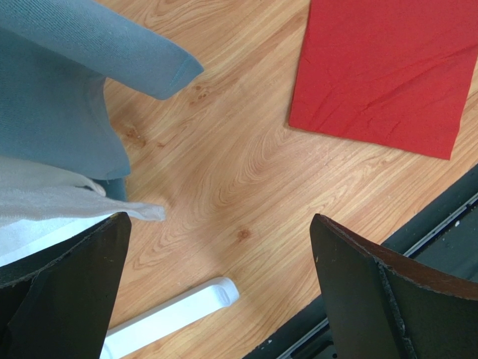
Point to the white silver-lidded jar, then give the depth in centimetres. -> This photo doesn't show any white silver-lidded jar.
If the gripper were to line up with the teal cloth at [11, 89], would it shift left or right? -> Left
